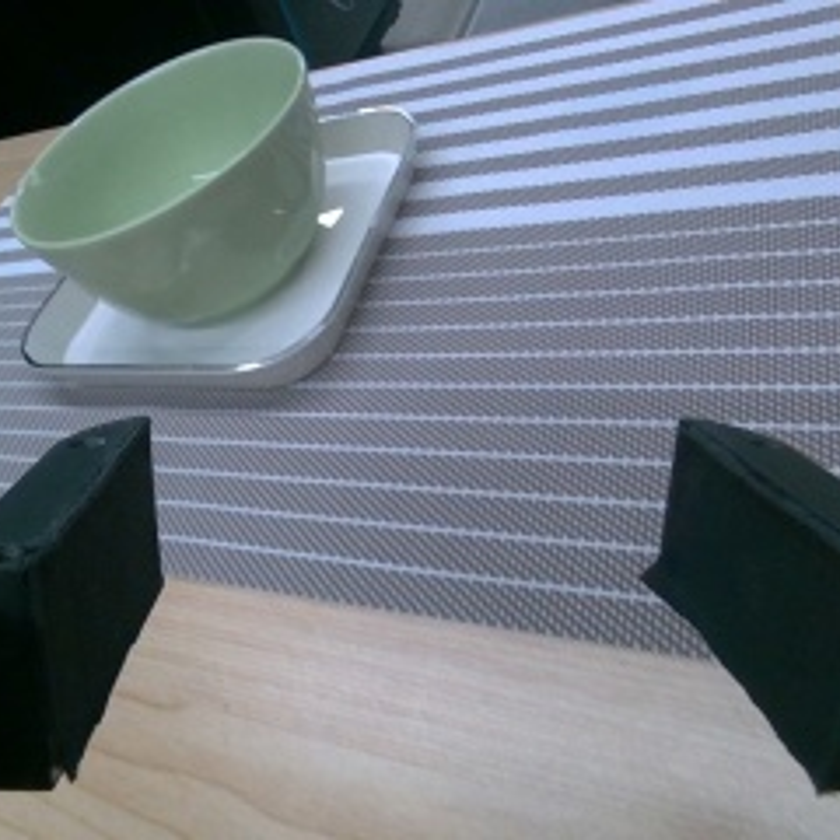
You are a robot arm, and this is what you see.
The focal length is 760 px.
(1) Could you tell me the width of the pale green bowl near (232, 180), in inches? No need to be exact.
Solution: 4 inches
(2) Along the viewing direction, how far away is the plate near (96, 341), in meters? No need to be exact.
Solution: 0.33 meters
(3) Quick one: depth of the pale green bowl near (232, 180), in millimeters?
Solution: 241 millimeters
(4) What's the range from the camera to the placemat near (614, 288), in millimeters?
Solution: 239 millimeters
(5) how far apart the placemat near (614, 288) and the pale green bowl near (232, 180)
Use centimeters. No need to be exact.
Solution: 13 centimeters
